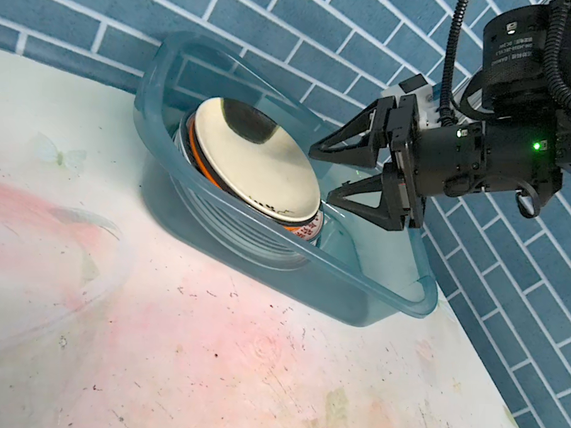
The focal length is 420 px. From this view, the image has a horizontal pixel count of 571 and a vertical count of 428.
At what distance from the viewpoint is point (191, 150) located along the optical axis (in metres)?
0.406

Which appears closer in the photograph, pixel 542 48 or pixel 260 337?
pixel 542 48

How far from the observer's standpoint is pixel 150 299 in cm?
34.2

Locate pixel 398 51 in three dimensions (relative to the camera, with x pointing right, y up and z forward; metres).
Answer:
(0.166, 0.215, 0.665)

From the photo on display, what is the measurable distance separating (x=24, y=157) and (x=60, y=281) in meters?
0.113

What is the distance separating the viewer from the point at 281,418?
13.52 inches

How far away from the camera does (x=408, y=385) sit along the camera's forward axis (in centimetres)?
48.8

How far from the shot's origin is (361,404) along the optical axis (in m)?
0.415

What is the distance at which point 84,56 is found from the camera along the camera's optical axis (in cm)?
48.8

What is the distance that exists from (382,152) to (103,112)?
29.1 cm

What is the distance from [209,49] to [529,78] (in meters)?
0.330

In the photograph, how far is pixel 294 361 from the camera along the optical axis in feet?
1.296

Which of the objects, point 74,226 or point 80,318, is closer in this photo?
point 80,318

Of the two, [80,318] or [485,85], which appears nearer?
[80,318]

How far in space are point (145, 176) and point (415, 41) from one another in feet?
1.469

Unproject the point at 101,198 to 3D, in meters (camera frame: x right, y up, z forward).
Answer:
(-0.161, 0.009, 0.382)

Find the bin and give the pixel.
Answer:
(360, 299)

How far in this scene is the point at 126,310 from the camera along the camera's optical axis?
12.72 inches
